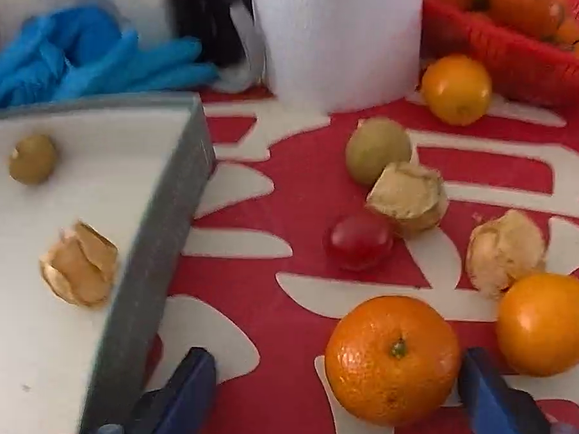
Q: To make the centring error on the large orange at <393, 356> worse, should the camera be rotated left or right?
A: Left
Q: Poking the large orange at <393, 356> so it moves toward the image's vertical centre line: right or left side?
A: Right
